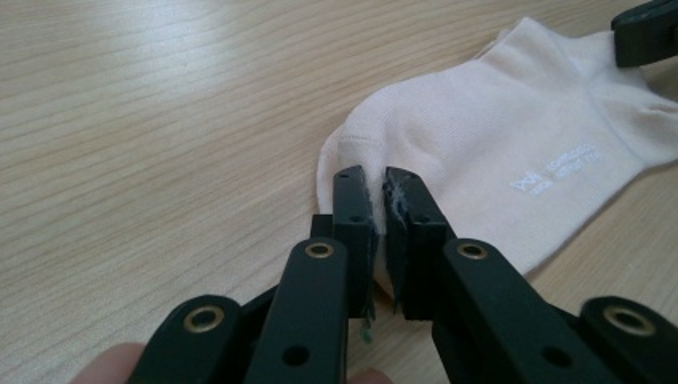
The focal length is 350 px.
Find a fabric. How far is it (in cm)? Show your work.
Location: (526, 130)
Endpoints: (433, 73), (564, 241)
Apparent size = sqrt((564 - 433)**2 + (241 - 73)**2) = 213 px
Real size ~ 8.1 cm
Depth = focal length * real size / apparent size = 350 * 8.1 / 213 = 13.3 cm
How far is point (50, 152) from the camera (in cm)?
11.2
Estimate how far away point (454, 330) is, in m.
0.07
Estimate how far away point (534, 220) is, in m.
0.11
